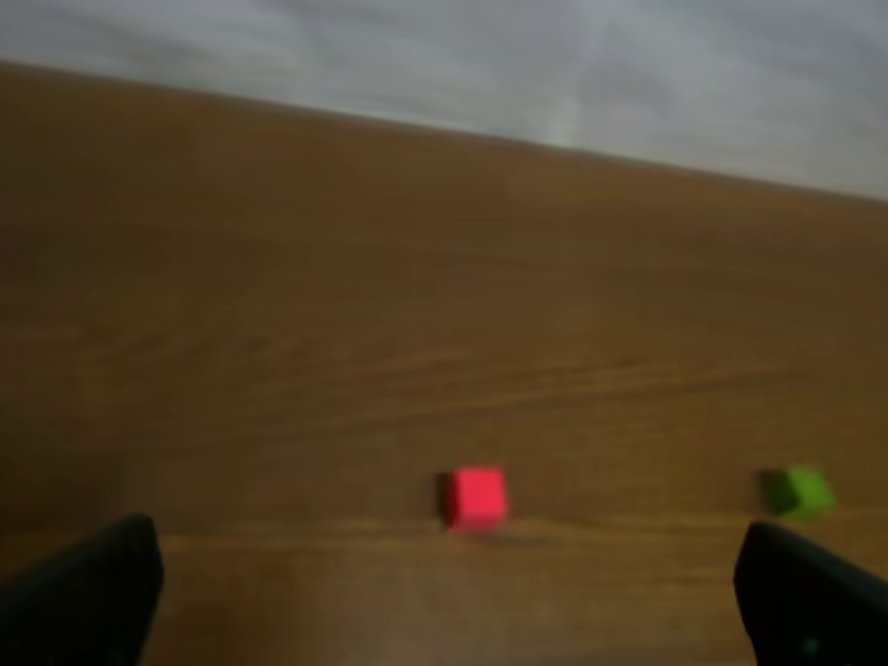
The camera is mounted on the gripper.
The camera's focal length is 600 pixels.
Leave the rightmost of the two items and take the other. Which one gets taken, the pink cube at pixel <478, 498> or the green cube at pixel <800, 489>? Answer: The pink cube
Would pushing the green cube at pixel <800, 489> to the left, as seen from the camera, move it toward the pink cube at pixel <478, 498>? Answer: Yes
